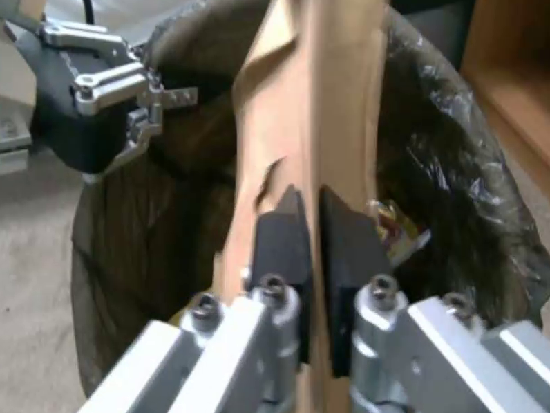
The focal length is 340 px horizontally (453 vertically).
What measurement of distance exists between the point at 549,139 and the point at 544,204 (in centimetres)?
10.8

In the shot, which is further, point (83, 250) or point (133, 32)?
point (133, 32)

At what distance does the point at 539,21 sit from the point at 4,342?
135.4 centimetres

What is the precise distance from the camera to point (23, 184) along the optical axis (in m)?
0.94

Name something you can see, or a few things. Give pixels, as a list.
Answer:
- paper (313,99)

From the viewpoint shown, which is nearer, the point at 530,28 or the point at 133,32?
the point at 133,32

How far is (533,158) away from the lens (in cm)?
72.6

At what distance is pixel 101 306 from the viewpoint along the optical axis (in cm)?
31.4

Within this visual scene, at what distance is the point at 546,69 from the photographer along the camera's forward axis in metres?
0.82

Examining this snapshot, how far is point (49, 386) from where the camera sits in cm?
61.9

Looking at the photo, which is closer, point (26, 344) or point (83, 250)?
point (83, 250)

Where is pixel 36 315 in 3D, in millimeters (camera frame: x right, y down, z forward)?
(-498, 172, 700)

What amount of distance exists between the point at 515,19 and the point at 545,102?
18.1 centimetres

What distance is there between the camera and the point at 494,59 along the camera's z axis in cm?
86.9

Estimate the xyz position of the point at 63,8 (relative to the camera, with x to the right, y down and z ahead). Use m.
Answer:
(-0.394, -0.276, 0.623)

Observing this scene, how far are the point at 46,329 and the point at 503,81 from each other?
1123 millimetres

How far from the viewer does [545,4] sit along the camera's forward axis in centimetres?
81.6

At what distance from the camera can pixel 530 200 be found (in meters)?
0.69
